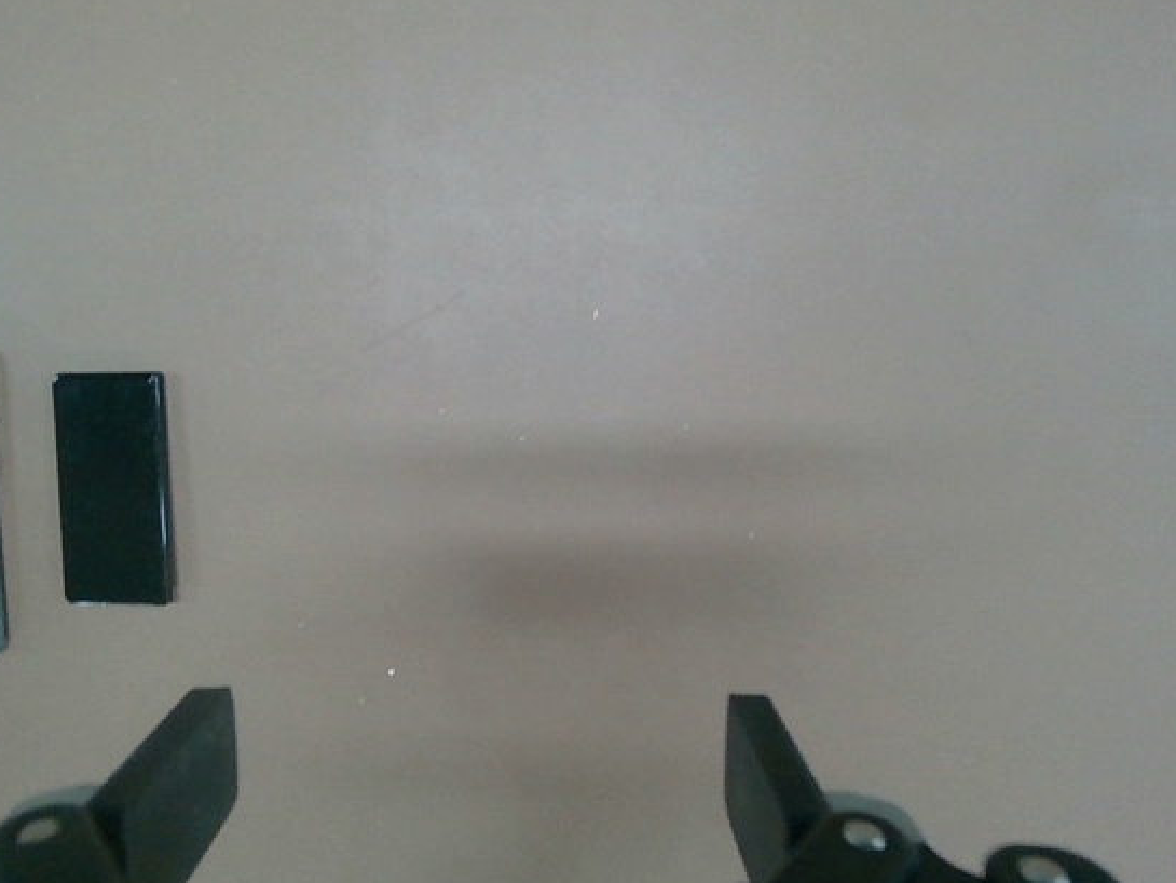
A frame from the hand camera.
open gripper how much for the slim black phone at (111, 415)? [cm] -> 7.6 centimeters.
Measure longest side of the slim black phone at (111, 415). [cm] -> 15.3 centimeters.
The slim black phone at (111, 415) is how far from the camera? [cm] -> 54.9 centimeters.
